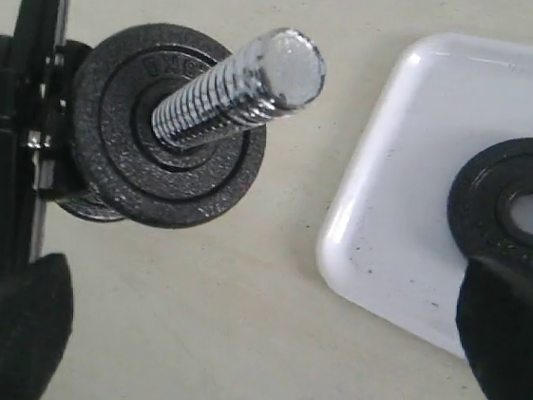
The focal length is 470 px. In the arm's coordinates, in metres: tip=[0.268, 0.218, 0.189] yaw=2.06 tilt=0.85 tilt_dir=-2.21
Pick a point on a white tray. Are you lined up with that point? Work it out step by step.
White tray: at (463, 93)
Spot straight below the gripper: (401, 328)
Gap right in the image ≈ 0.055 m
Gap up in the image ≈ 0.150 m
Image right, in the arm's axes = (cos(yaw), sin(yaw)) = (cos(2.06), sin(2.06)) = (-0.470, 0.883)
Image up, in the arm's axes = (-sin(yaw), cos(yaw)) = (-0.883, -0.470)
Move = gap right × image right + gap up × image up = 0.055 × (-0.470, 0.883) + 0.150 × (-0.883, -0.470) = (-0.158, -0.022) m
Target = tip + move = (0.268, 0.218) + (-0.158, -0.022) = (0.110, 0.196) m
Length of the move = √((-0.158)² + (-0.022)²) = 0.160 m
Lined up (within 0.02 m)? 0.160 ≥ 0.02, so no
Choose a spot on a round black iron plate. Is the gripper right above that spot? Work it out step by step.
Round black iron plate: at (517, 167)
Spot straight below the gripper: (401, 328)
Gap right in the image ≈ 0.076 m
Gap up in the image ≈ 0.088 m
Image right, in the arm's axes = (cos(yaw), sin(yaw)) = (cos(2.06), sin(2.06)) = (-0.470, 0.883)
Image up, in the arm's axes = (-sin(yaw), cos(yaw)) = (-0.883, -0.470)
Move = gap right × image right + gap up × image up = 0.076 × (-0.470, 0.883) + 0.088 × (-0.883, -0.470) = (-0.113, 0.026) m
Target = tip + move = (0.268, 0.218) + (-0.113, 0.026) = (0.155, 0.244) m
Length of the move = √((-0.113)² + 0.026²) = 0.116 m
Lined up (within 0.02 m)? 0.116 ≥ 0.02, so no
